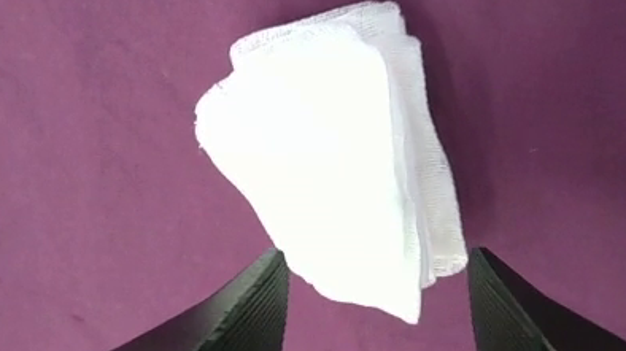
Prompt: Along the approach direction, how far must the gripper still advance to reach the cloth @ x=320, y=131 in metres? Format: JSON
Response: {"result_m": 0.03}

Prompt: Do we move right or left to line up with the cloth @ x=320, y=131? Format: JSON
Response: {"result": "left"}

